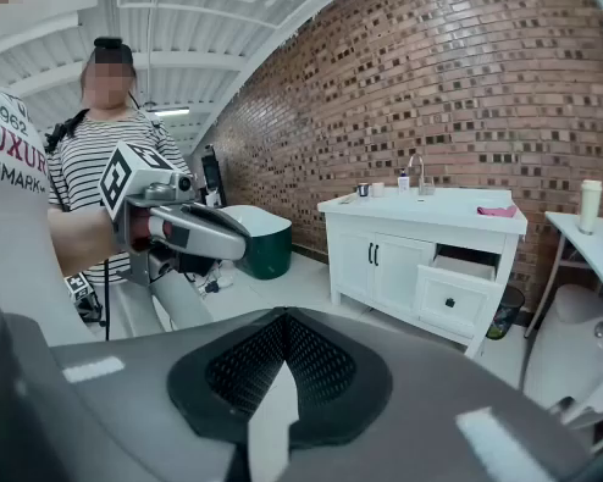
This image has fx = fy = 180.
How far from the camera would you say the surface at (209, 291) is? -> Approx. 171.1 cm
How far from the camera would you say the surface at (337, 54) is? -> Approx. 111.3 cm
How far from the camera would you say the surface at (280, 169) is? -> Approx. 219.1 cm
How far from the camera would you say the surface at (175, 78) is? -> Approx. 196.2 cm
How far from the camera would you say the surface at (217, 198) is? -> Approx. 348.2 cm
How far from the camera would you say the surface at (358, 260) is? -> Approx. 113.3 cm
